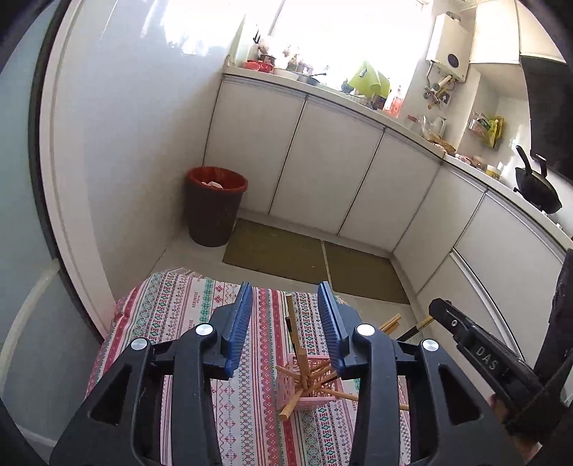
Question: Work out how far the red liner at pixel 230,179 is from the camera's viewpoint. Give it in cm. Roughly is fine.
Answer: 99 centimetres

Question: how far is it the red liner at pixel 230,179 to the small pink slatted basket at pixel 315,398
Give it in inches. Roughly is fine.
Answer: 37 inches

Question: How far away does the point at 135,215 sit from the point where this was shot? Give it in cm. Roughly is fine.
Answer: 53 centimetres

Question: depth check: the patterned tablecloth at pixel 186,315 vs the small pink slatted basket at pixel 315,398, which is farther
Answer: the patterned tablecloth

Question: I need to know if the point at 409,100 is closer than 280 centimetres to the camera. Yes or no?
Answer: yes

